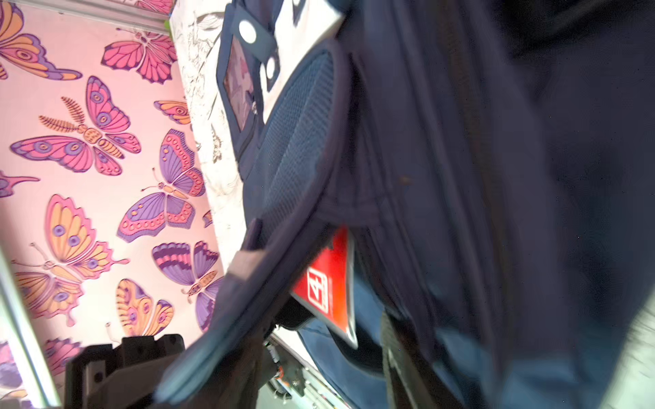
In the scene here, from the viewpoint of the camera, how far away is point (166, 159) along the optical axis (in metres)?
0.637

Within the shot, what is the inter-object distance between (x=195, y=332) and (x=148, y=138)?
1.785 feet

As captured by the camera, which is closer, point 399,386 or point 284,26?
point 399,386

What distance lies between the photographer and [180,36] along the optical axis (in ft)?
1.778

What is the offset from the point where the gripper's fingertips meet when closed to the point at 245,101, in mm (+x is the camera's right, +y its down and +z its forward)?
(-88, -158, 177)

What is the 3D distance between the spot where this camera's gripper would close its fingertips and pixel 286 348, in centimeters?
46.3

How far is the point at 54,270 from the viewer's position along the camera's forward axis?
50.1 cm

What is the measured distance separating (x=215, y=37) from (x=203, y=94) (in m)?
0.130

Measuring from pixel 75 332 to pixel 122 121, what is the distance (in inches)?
18.65

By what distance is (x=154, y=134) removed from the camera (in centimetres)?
61.7

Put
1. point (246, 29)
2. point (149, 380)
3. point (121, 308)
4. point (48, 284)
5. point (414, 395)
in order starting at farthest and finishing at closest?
point (121, 308) → point (48, 284) → point (246, 29) → point (149, 380) → point (414, 395)

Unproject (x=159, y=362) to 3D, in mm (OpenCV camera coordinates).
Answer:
(-100, 94, 142)

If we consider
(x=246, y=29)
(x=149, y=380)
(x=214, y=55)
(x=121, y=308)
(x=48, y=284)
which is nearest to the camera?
(x=149, y=380)

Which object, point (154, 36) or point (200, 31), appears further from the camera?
point (154, 36)

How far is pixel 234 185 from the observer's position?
1.625 feet

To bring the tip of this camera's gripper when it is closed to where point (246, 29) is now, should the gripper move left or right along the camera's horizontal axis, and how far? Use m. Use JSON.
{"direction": "left", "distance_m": 0.058}

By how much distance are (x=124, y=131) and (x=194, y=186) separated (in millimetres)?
203

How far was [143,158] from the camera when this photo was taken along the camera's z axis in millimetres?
601

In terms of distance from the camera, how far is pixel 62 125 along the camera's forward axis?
19.82 inches

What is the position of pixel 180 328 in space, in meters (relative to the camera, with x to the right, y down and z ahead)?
(-0.410, 0.353, 0.670)

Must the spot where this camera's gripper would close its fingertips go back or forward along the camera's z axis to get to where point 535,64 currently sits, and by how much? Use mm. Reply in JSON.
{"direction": "back", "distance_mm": 36}

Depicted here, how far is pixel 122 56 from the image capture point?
56.9 centimetres

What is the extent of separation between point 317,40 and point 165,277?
0.734 metres

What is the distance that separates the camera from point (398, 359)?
0.078 metres

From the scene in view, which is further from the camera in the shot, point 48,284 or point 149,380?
point 48,284

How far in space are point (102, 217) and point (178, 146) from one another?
0.240 m

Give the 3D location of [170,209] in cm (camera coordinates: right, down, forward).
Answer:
(-42.1, 2.8, 64.6)
